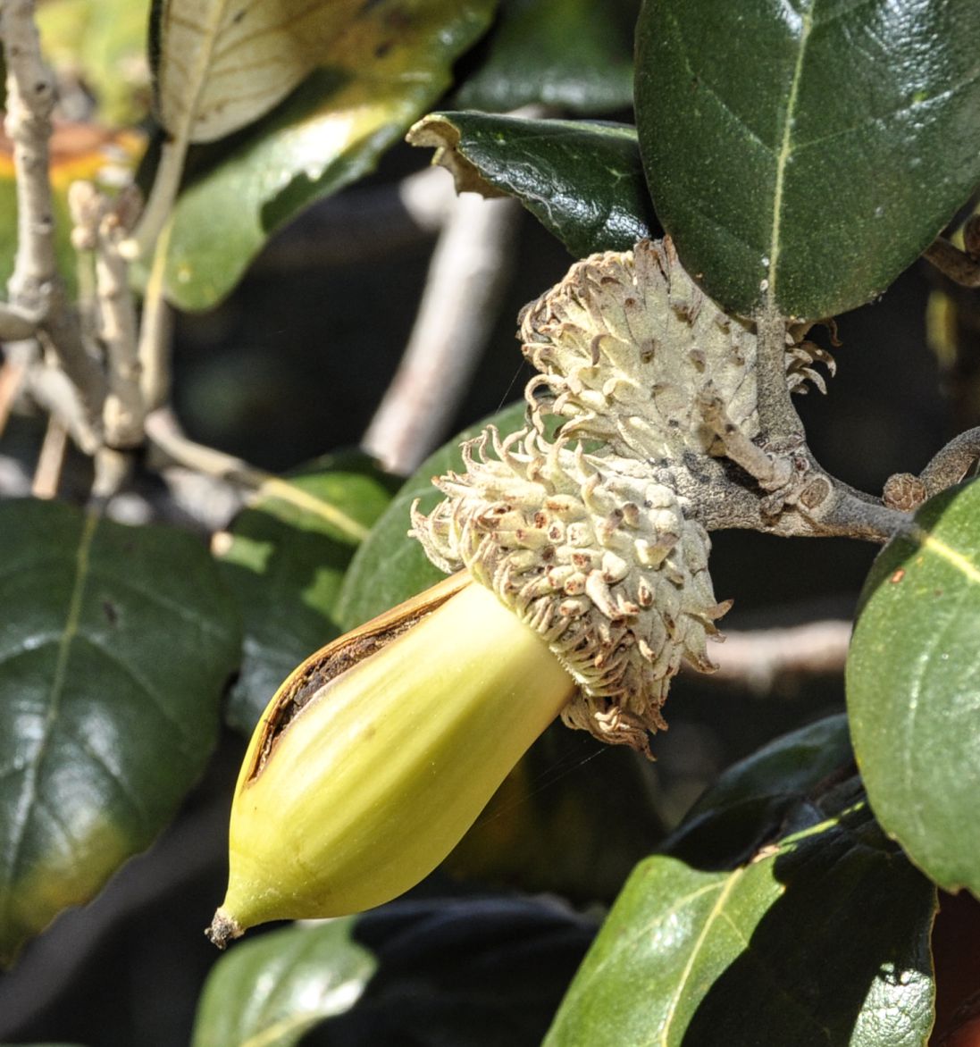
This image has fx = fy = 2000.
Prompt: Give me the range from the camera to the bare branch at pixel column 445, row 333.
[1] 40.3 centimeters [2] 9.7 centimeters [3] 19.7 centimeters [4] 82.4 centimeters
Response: 3

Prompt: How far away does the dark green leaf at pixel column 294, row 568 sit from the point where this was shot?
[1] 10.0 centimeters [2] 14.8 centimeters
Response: 2

